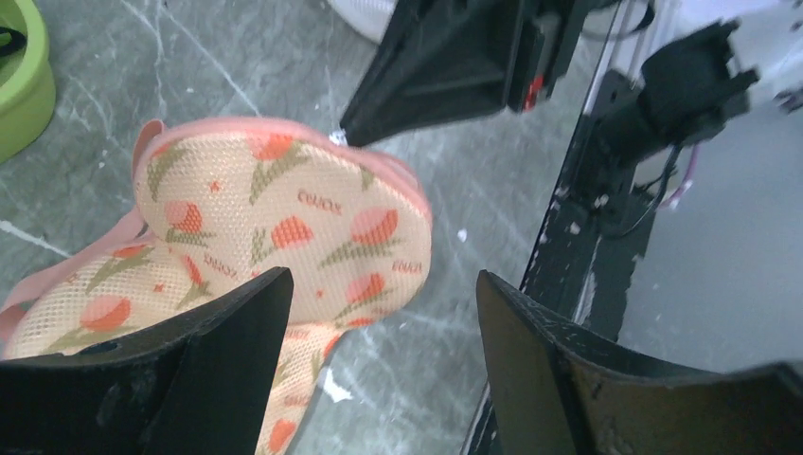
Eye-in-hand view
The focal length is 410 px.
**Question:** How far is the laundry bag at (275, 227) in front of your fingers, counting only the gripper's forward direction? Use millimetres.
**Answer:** 53mm

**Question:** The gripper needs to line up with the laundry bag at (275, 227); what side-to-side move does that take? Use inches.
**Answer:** 2.3in to the left

